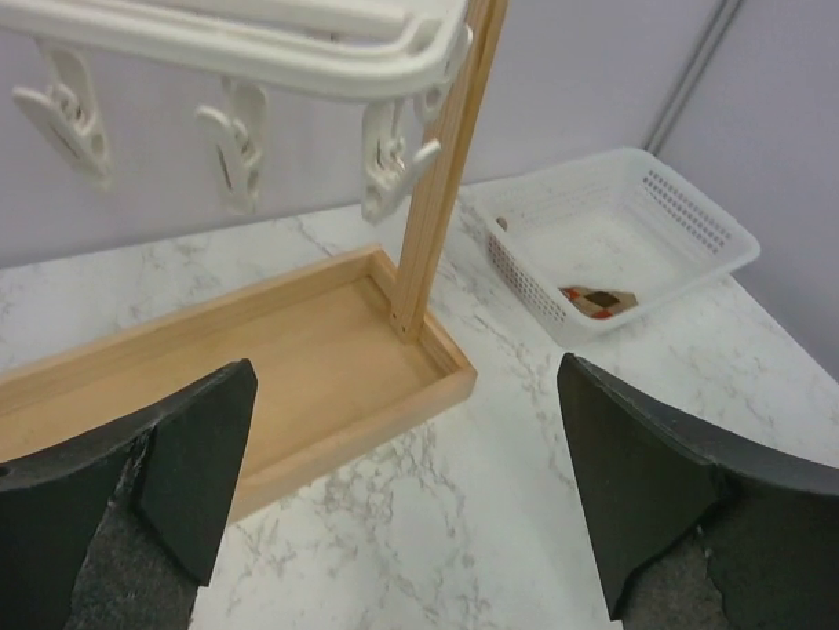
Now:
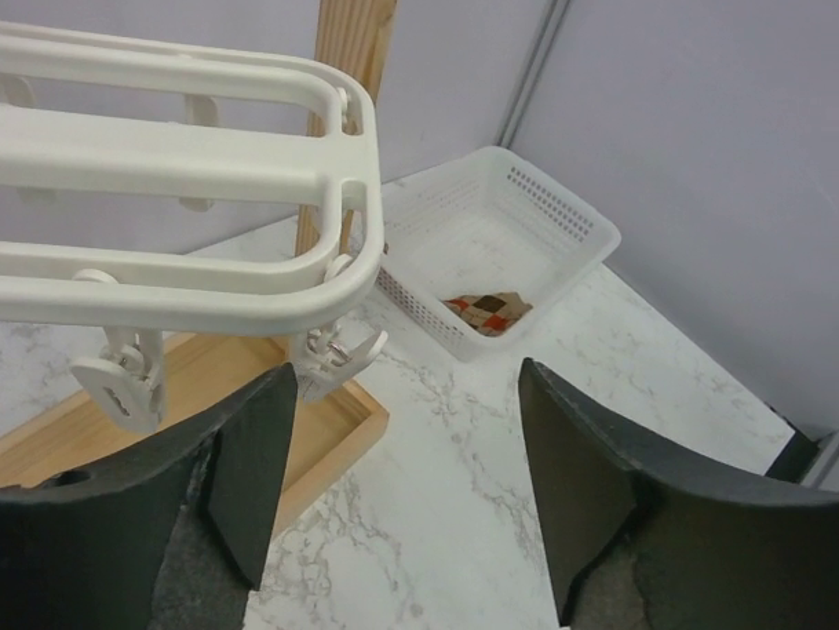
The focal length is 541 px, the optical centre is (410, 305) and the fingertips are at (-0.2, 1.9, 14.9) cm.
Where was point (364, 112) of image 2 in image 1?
out of view
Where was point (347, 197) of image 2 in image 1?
[424, 27]
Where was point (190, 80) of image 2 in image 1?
out of view
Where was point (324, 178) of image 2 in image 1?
[409, 15]
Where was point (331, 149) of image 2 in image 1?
[423, 0]
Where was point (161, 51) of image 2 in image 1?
out of view
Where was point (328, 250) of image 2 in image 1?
[395, 48]
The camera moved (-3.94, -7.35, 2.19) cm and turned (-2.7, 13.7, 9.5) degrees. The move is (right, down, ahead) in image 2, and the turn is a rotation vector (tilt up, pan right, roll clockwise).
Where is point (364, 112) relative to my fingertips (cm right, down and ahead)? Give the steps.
In image 1: out of view, so can't triangulate
Estimated depth: about 19.6 cm
Right of the camera = (x - centre x) * depth / focal length = (364 - 410) * 19.6 / 541 = -1.7 cm
Down from the camera = (y - centre y) * depth / focal length = (112 - 305) * 19.6 / 541 = -7.0 cm
Offset = (right, down, depth) - fingertips = (-1.7, -7.0, 19.6) - (-0.2, 1.9, 14.9) = (-1.5, -8.9, 4.7) cm
Between the fingers? no
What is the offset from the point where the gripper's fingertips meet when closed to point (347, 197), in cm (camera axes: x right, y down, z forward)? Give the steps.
In image 1: (424, 27)
Lens distortion: small
With the camera's turn undone = (424, 27) rotated by (2.7, -13.7, -9.5) degrees = (240, -3)
Disparity in y = -3 - 197 = -200 px
Pixels from centre = -3 - 305 = -308 px
Depth = (focal length * move down - pixels from centre * move ahead) / disparity = (541 * (-7.35) - (-308) * 2.19) / (-200) = (-3976.35 - (-674.52)) / (-200) = -3301.83 / (-200) = 16.5 cm
Right of the camera = (x - centre x) * depth / focal length = (347 - 410) * 16.5 / 541 = -1.9 cm
Down from the camera = (y - centre y) * depth / focal length = (197 - 305) * 16.5 / 541 = -3.3 cm
Offset = (right, down, depth) - fingertips = (-1.9, -3.3, 16.5) - (-0.2, 1.9, 14.9) = (-1.7, -5.2, 1.6) cm
Between the fingers? no
